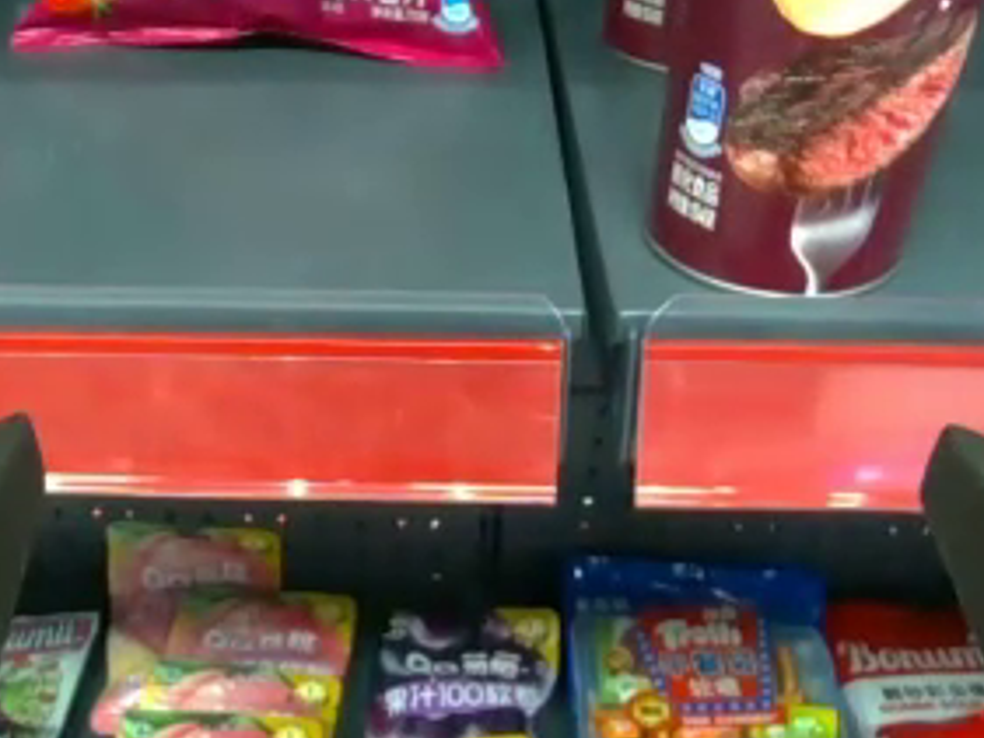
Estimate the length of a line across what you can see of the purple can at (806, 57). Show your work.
True span ≈ 6.5 cm
Edge pixels: (670, 25), (952, 93)
Span in pixels = sqrt((952 - 670)^2 + (93 - 25)^2) = 290 px
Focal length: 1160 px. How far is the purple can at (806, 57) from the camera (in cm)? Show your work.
Distance = focal length * true span / span in pixels = 1160 * 6.5 / 290 = 26.0 cm
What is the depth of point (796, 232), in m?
0.27
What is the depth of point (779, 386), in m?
0.27
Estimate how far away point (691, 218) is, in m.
0.28
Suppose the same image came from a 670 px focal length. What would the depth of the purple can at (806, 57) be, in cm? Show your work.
Distance = focal length * true span / span in pixels = 670 * 6.5 / 290 = 15.0 cm
